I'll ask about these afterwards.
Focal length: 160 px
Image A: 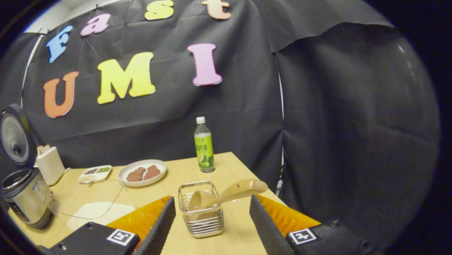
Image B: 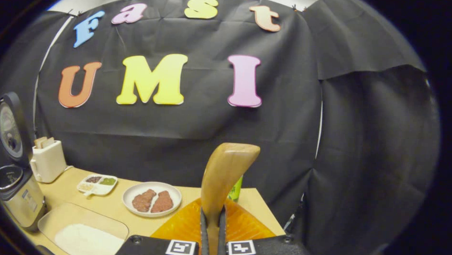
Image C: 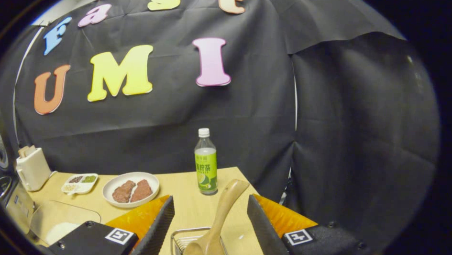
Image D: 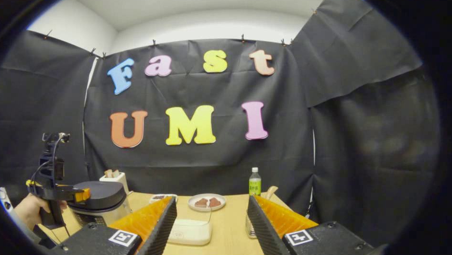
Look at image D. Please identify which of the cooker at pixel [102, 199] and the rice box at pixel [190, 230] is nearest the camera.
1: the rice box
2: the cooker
2: the cooker
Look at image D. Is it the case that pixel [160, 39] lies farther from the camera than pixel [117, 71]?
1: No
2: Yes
2: Yes
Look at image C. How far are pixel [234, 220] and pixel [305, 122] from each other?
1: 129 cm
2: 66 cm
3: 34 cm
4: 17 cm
2: 66 cm
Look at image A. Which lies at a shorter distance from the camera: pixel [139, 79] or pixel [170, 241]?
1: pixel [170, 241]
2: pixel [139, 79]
1: pixel [170, 241]
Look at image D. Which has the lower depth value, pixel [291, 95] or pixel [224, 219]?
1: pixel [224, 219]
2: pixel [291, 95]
1: pixel [224, 219]
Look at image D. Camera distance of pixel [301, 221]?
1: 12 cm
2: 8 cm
2: 8 cm
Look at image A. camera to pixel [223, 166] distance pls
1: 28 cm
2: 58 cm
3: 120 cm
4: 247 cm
2: 58 cm
